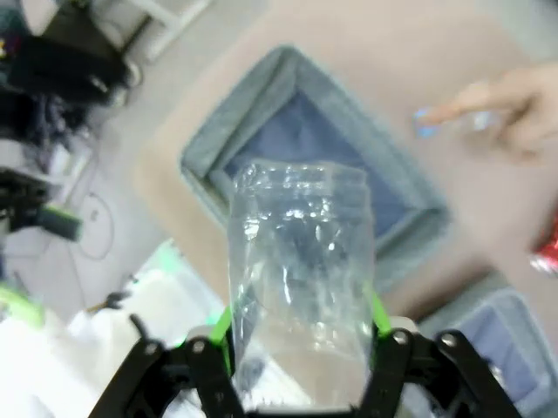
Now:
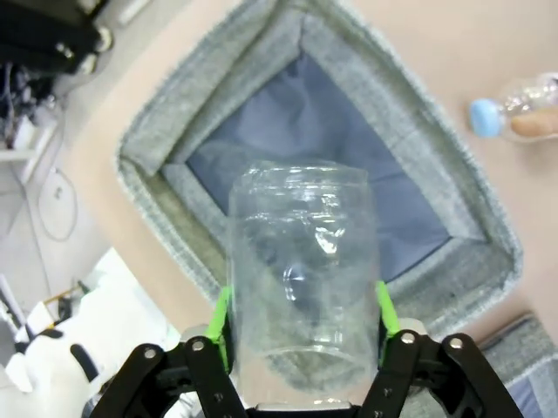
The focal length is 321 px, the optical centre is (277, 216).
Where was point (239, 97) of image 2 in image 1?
[258, 124]
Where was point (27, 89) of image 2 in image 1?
[61, 119]
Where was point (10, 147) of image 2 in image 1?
[46, 173]
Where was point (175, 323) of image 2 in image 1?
[215, 290]
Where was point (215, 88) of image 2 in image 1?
[243, 118]
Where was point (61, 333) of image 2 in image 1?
[120, 307]
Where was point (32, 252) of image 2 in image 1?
[68, 271]
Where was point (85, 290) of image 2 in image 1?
[136, 281]
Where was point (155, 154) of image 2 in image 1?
[204, 163]
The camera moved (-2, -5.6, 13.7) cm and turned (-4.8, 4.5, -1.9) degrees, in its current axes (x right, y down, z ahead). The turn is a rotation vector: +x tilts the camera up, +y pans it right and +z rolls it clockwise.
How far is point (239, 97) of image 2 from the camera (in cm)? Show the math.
Same point in image 1: (258, 124)
Lens distortion: too large to triangulate
Depth by eye ≈ 27.7 cm
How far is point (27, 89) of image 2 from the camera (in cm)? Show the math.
Same point in image 1: (61, 119)
Lens distortion: too large to triangulate
Depth by eye ≈ 143.6 cm
